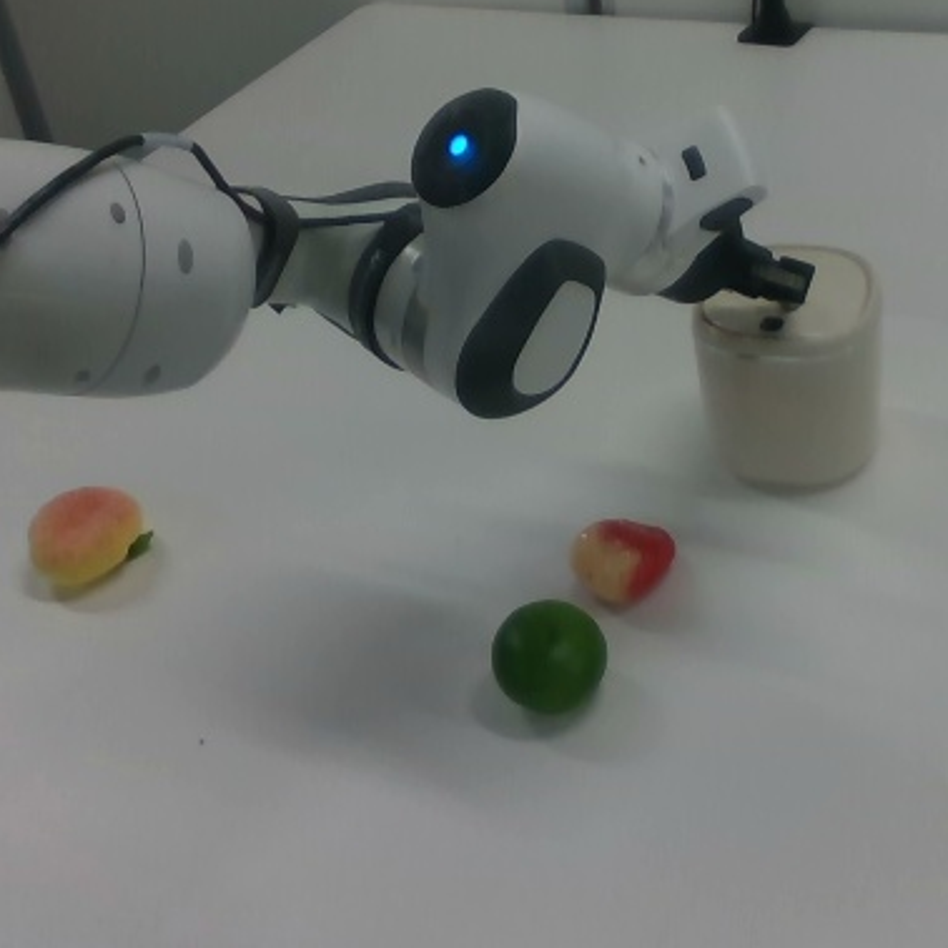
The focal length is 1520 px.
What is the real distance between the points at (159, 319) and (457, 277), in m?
0.202
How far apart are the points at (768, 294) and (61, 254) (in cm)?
53.3
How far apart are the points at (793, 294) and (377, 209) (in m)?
0.273
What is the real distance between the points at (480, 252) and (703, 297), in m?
0.203
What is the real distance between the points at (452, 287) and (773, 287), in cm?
29.4
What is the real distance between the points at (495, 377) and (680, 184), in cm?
16.3
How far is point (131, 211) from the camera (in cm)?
64.8
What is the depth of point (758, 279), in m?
0.967
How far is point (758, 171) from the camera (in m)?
0.874
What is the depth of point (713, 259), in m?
0.933
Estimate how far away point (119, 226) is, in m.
0.640
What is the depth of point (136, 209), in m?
0.651
